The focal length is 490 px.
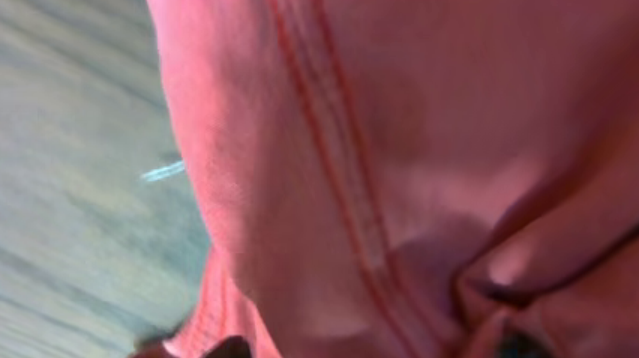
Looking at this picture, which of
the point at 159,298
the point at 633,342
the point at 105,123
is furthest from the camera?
the point at 159,298

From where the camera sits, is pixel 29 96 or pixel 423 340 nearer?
pixel 423 340

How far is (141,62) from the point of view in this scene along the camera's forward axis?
11.8 cm

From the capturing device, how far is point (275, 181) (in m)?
0.10

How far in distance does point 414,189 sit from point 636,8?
0.165 ft

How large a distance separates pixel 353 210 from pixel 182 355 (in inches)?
3.20

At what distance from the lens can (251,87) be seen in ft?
0.30

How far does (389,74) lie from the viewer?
0.09 m

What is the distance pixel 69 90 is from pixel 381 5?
0.08m

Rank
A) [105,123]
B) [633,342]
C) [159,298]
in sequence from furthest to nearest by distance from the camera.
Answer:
[159,298] → [105,123] → [633,342]

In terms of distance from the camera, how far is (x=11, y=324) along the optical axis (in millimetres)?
175

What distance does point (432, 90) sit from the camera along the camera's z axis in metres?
0.09

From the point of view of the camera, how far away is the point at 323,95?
0.09m

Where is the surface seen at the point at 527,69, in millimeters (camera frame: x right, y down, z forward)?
(37, -20, 84)

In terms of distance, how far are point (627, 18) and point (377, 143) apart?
0.05 metres

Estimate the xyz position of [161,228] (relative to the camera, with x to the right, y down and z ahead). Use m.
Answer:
(-0.042, 0.014, 0.138)

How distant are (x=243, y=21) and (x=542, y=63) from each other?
0.05m

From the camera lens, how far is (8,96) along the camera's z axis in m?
0.13

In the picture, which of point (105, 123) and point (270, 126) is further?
point (105, 123)

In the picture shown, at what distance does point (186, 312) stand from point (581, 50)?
12.5 centimetres

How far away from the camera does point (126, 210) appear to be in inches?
5.45

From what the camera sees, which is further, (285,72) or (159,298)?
(159,298)

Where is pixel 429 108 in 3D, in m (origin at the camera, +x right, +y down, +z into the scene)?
(0.021, -0.013, 0.090)
